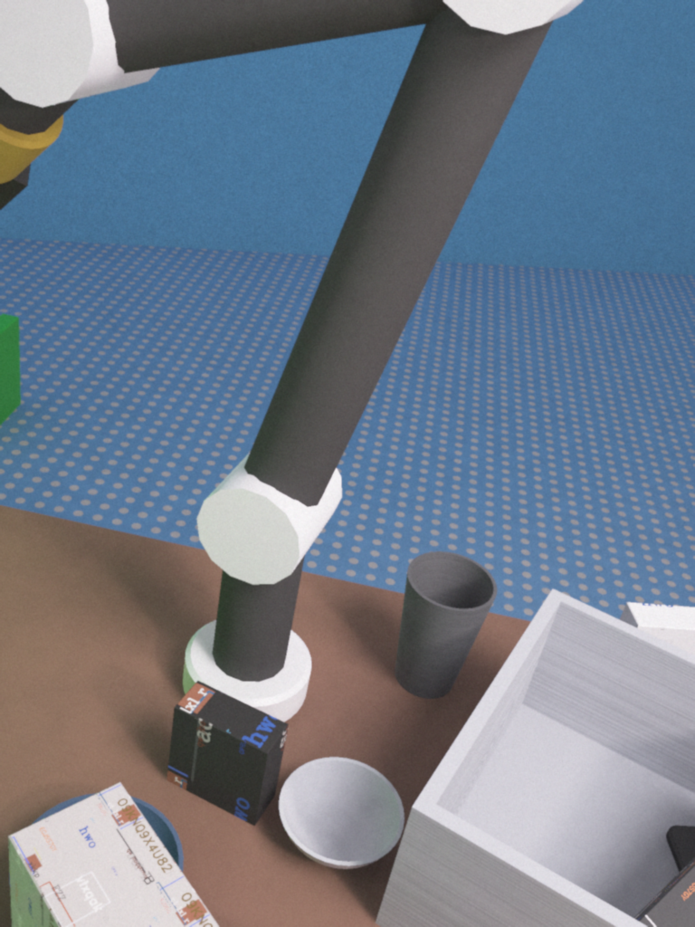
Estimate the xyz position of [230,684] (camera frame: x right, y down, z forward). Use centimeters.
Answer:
(-9.1, 17.2, 72.7)

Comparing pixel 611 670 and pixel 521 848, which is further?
pixel 611 670

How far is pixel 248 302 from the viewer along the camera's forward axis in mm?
3637

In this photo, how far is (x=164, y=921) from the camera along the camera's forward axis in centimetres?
39.5

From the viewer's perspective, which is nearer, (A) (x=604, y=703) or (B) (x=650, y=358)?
(A) (x=604, y=703)

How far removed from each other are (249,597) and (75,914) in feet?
1.028

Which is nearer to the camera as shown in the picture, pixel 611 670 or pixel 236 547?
pixel 236 547

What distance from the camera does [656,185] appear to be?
14.841ft

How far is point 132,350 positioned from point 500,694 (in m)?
2.684

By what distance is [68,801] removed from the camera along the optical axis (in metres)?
0.623

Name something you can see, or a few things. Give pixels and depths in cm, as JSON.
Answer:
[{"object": "bowl", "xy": [341, 812], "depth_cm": 68.3}]

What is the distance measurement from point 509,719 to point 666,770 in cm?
13.3

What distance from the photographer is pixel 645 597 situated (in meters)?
2.468

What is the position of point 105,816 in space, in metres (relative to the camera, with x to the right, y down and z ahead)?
(-0.112, 0.163, 0.432)

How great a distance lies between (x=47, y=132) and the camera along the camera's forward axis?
1.900 ft

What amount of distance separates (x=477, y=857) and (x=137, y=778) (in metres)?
0.267

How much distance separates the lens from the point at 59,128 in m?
0.588

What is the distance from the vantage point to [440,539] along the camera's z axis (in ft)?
8.296
